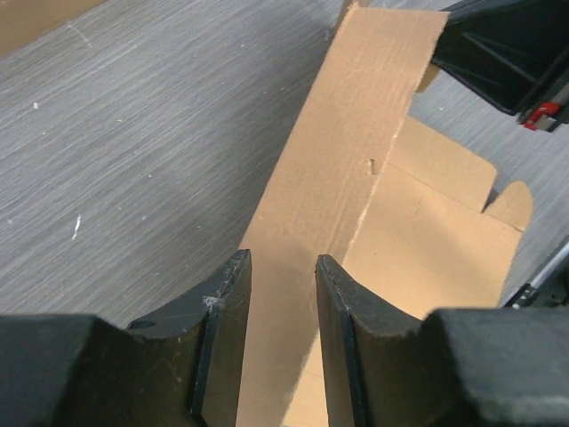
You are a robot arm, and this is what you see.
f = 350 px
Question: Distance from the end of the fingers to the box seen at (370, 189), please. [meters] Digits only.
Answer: 0.056

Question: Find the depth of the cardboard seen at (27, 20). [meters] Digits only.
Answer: 0.311

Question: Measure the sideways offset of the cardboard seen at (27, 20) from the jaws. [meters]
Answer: left: 0.231

